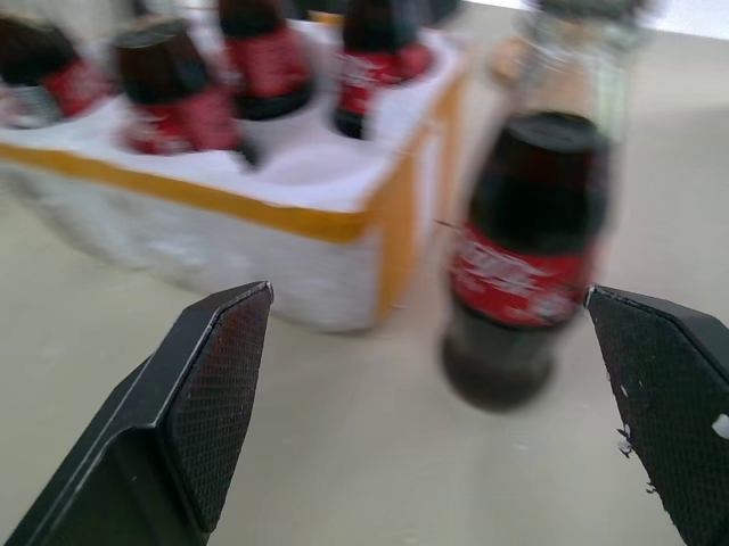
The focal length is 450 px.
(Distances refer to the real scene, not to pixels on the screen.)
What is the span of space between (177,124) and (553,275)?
181mm

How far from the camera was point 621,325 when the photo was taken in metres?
0.088

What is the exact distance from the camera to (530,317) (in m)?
0.167

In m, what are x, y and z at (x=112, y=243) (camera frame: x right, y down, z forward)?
(-0.147, -0.017, 0.266)

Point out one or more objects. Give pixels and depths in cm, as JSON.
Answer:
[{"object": "crate", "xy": [286, 217], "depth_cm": 17.4}]

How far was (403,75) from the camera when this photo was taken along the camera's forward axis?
0.751 ft

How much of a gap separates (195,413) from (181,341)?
0.038 feet

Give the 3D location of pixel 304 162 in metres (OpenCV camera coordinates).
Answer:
(-0.027, -0.056, 0.226)

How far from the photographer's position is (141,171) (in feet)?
0.624

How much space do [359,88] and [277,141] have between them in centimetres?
5.2

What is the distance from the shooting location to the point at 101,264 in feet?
0.969

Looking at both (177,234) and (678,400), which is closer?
(678,400)

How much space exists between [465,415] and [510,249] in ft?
0.347

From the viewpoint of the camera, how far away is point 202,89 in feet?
0.711

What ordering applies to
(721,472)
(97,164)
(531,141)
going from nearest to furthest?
1. (721,472)
2. (531,141)
3. (97,164)

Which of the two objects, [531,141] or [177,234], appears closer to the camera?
[531,141]

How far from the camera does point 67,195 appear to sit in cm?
23.1

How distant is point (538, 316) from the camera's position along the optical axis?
166mm
